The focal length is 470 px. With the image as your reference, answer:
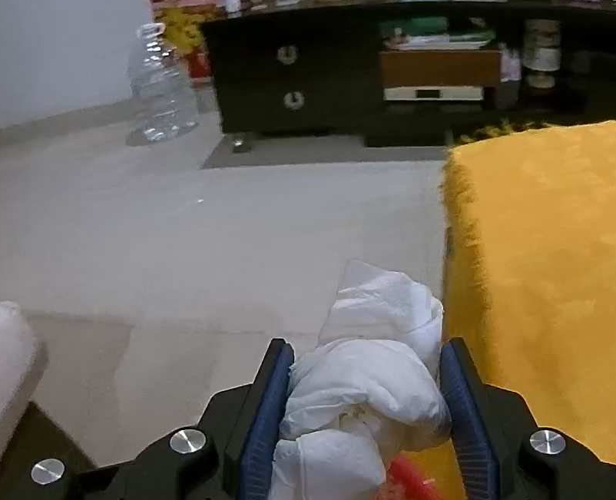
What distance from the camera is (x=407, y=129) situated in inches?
53.57

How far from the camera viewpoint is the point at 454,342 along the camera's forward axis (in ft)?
0.370

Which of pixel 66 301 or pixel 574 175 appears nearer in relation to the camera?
pixel 574 175

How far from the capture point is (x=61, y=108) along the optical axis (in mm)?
2031

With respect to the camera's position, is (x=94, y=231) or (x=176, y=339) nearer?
(x=176, y=339)

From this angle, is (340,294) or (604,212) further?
(604,212)

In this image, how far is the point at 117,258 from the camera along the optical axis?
1.151 metres

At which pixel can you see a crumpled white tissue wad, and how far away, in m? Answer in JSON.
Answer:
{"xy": [363, 404], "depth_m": 0.098}

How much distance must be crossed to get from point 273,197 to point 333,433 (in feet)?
3.872

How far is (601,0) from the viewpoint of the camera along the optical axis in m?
1.047

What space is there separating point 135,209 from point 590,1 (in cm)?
145.1

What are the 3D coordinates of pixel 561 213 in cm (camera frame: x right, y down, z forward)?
(23.7, -3.4, 39.9)

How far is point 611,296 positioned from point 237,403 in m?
0.328

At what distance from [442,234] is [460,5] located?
62.8 cm

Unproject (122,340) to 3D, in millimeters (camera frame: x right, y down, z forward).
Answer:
(-387, 187, 921)

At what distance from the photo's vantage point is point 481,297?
13.40 inches

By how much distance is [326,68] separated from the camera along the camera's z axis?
4.209 feet

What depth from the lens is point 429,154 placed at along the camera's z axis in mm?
1315
